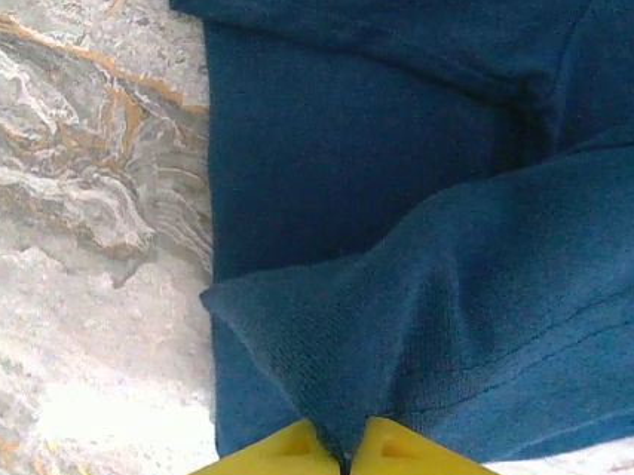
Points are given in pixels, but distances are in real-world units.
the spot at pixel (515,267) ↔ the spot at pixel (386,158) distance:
8 centimetres.
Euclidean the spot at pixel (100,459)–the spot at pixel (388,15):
18 centimetres.
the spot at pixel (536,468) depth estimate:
26 centimetres.
